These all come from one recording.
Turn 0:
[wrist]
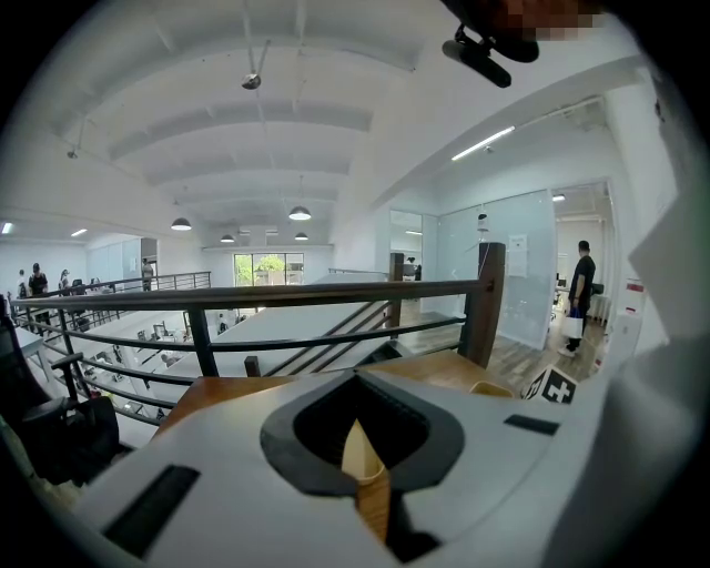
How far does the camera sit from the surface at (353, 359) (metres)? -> 2.35
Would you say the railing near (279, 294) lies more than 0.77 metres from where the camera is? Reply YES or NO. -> NO
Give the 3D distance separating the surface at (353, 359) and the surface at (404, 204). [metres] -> 3.36
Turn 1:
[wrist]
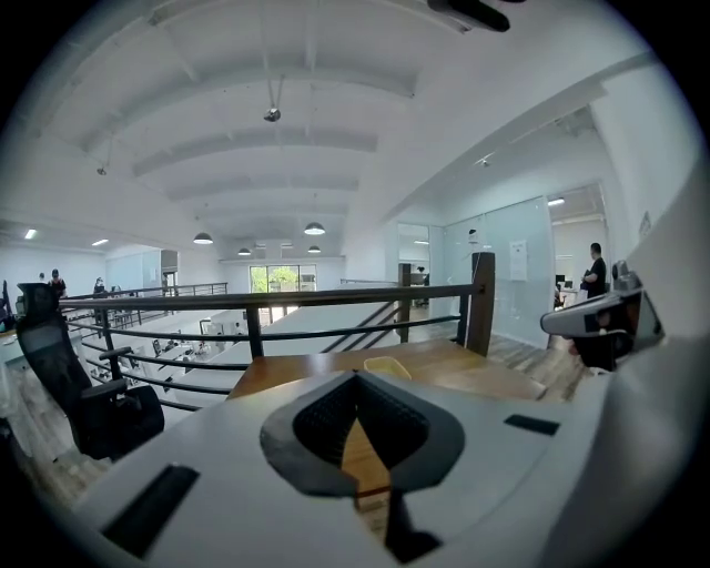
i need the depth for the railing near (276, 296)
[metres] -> 0.80
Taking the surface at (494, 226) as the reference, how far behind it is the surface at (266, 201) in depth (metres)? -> 1.81
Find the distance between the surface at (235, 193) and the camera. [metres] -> 3.79
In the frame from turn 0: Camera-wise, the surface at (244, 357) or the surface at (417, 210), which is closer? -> surface at (244, 357)
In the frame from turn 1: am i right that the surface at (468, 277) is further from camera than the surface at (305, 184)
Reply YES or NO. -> NO
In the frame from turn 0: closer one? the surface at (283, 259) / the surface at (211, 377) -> surface at (211, 377)
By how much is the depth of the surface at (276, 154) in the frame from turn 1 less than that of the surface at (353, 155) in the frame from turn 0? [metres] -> 0.56
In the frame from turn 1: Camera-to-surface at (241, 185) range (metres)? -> 3.60
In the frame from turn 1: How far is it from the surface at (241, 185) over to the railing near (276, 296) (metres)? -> 4.75
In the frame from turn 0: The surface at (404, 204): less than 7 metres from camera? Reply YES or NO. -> YES
